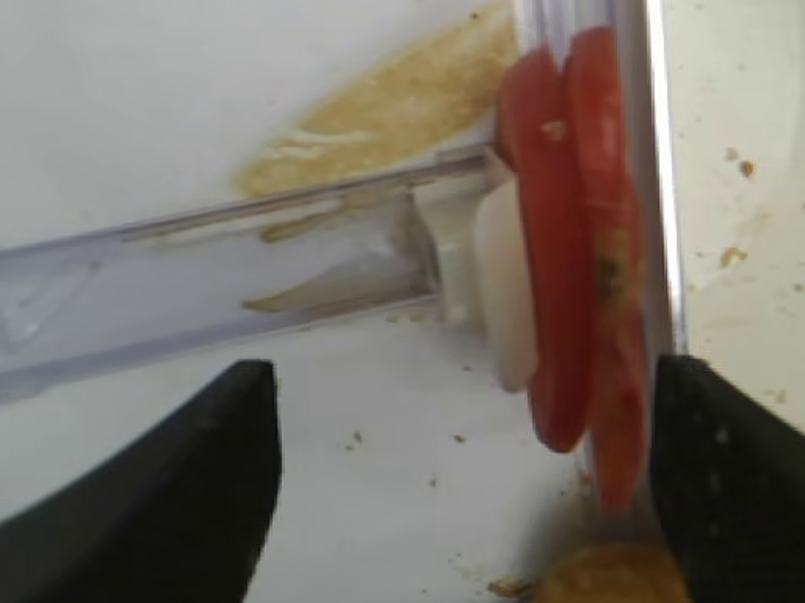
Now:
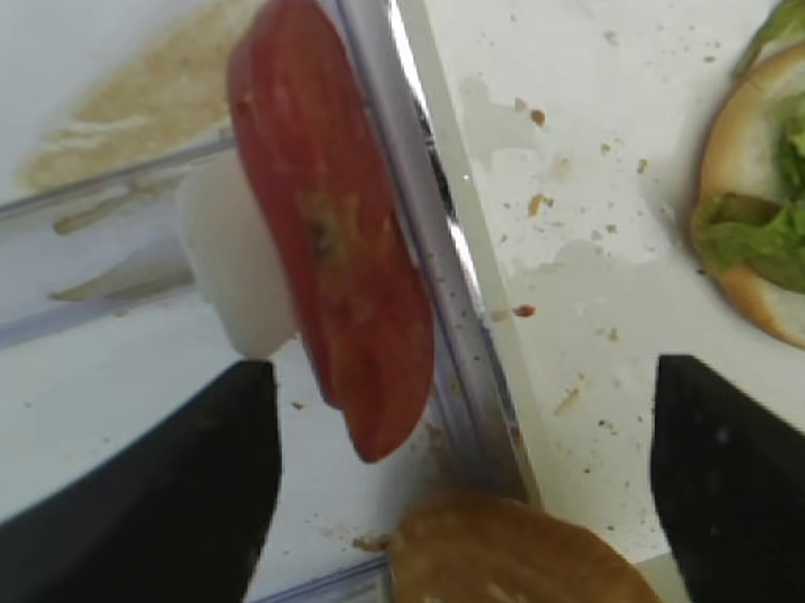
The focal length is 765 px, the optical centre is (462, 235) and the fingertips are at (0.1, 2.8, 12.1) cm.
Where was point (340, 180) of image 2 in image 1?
[631, 219]
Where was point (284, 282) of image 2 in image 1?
[536, 315]
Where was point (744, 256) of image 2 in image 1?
out of view
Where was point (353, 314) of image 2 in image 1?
[621, 355]
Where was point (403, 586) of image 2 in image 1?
out of view
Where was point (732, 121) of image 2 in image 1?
out of view
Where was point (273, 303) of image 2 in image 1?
[524, 335]
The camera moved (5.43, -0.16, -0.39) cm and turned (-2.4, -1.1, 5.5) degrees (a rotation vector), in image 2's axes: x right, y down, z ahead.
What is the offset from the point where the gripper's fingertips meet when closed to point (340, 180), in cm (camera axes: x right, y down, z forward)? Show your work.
Same point in image 1: (631, 219)
Lens distortion: small
With the camera's turn undone = (631, 219) rotated by (2.4, 1.1, -5.5) degrees = (643, 170)
Parallax in x = 643 - 340 = 303 px
Pixels from centre = 643 - 462 = 181 px
Depth = (focal length * move right - pixels from centre * move ahead) / parallax = (765 * 5.43 - 181 * (-0.39)) / 303 = (4153.95 - (-70.59)) / 303 = 4224.54 / 303 = 13.9 cm
Right of the camera = (x - centre x) * depth / focal length = (340 - 462) * 13.9 / 765 = -2.2 cm
Down from the camera = (y - centre y) * depth / focal length = (180 - 235) * 13.9 / 765 = -1.0 cm
From the fingertips = (right, down, depth) - fingertips = (-2.2, -1.0, 13.9) - (0.1, 2.8, 12.1) = (-2.3, -3.8, 1.8) cm
Between the fingers? no
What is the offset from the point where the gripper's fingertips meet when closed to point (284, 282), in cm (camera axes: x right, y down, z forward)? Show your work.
Same point in image 1: (536, 315)
Lens distortion: small
With the camera's turn undone = (536, 315) rotated by (2.4, 1.1, -5.5) degrees = (556, 275)
Parallax in x = 556 - 284 = 272 px
Pixels from centre = 556 - 462 = 94 px
Depth = (focal length * move right - pixels from centre * move ahead) / parallax = (765 * 5.43 - 94 * (-0.39)) / 272 = (4153.95 - (-36.66)) / 272 = 4190.61 / 272 = 15.4 cm
Right of the camera = (x - centre x) * depth / focal length = (284 - 462) * 15.4 / 765 = -3.6 cm
Down from the camera = (y - centre y) * depth / focal length = (282 - 235) * 15.4 / 765 = 0.9 cm
From the fingertips = (right, down, depth) - fingertips = (-3.6, 0.9, 15.4) - (0.1, 2.8, 12.1) = (-3.7, -1.9, 3.3) cm
Between the fingers? no
